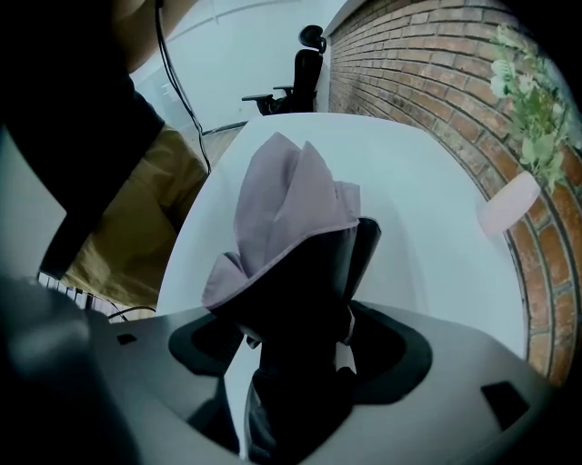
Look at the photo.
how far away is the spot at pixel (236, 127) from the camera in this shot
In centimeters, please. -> About 199.4 cm.
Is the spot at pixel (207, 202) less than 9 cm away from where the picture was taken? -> no
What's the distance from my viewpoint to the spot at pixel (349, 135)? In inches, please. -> Its depth is about 9.9 in.
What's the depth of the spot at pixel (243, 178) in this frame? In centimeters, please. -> 19.5 cm, roughly.
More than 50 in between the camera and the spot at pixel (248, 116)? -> yes
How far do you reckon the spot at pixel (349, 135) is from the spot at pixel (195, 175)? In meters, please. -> Just about 0.363 m.
